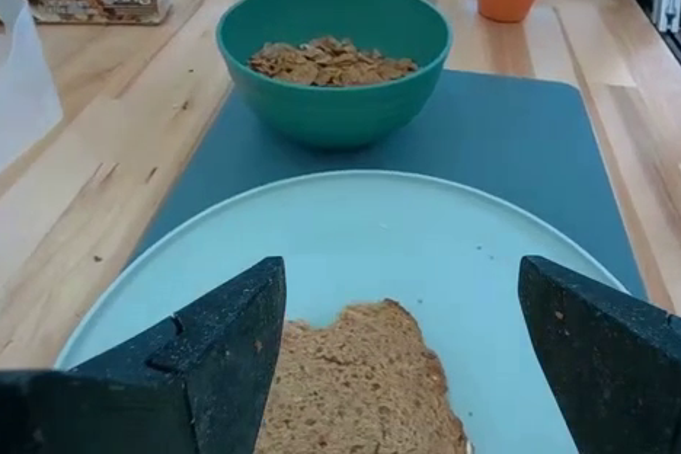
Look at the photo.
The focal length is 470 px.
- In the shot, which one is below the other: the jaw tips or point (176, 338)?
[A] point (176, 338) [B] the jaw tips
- A
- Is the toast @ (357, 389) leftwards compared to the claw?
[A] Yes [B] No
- A
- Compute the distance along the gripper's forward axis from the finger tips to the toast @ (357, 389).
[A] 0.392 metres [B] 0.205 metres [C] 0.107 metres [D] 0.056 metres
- D
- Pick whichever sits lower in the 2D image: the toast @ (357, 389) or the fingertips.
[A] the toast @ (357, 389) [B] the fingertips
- A
